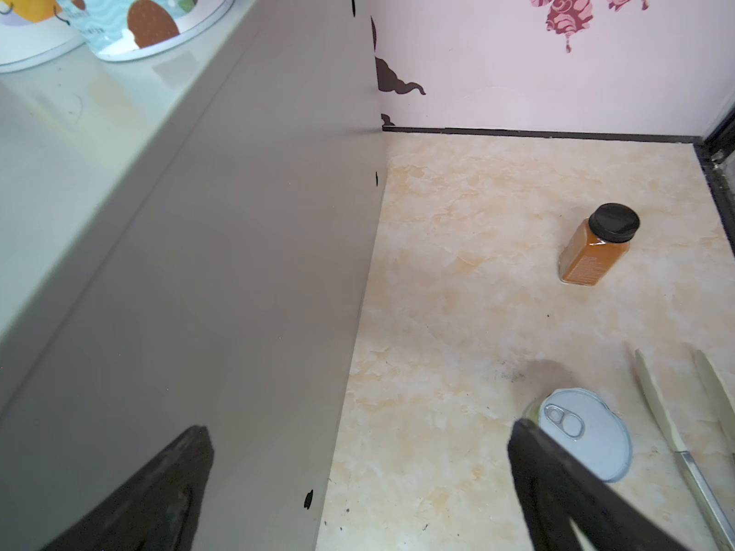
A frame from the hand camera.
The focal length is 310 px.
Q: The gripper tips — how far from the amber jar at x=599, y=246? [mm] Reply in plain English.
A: The gap from the gripper tips to the amber jar at x=599, y=246 is around 374 mm.
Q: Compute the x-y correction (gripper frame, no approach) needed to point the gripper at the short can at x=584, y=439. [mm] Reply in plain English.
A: The sideways and vertical offset from the gripper's axis to the short can at x=584, y=439 is 206 mm to the right and 173 mm down.
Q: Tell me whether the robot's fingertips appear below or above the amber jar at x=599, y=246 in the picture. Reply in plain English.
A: The robot's fingertips appear below the amber jar at x=599, y=246 in the picture.
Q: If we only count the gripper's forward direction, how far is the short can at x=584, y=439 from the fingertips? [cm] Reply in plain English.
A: The axial distance from the jaws to the short can at x=584, y=439 is 11.8 cm.
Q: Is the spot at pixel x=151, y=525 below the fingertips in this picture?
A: Yes.
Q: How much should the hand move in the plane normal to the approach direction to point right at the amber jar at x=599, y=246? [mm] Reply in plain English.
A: In the tool frame, pointing the fingers straight at the amber jar at x=599, y=246 calls for a shift of 273 mm to the right and 54 mm down.
